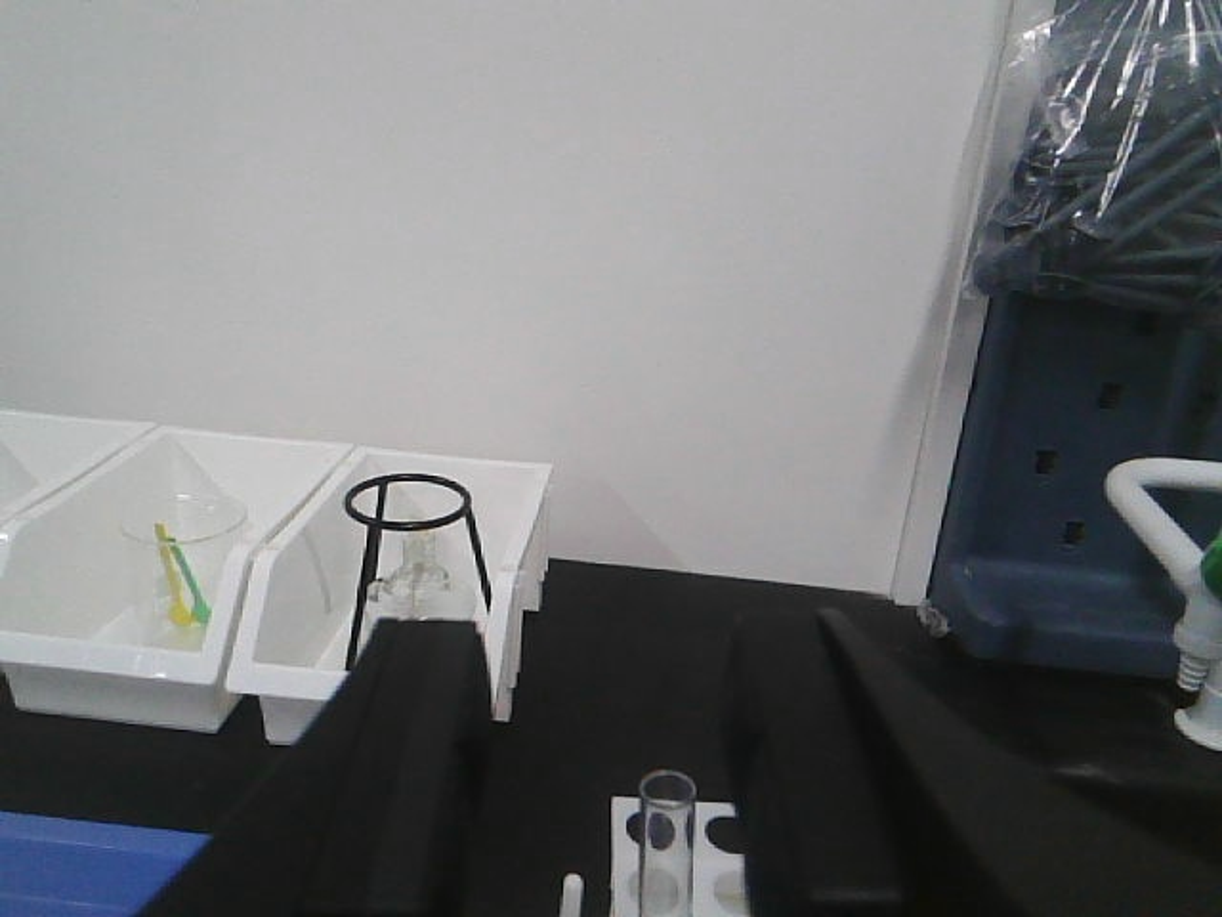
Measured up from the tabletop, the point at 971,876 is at 34.2 centimetres.
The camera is 39.3 centimetres above the tabletop.
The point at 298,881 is 33.7 centimetres above the tabletop.
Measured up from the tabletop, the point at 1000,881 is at 34.4 centimetres.
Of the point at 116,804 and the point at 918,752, the point at 918,752 is higher.
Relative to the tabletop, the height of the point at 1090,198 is 34.0 centimetres.
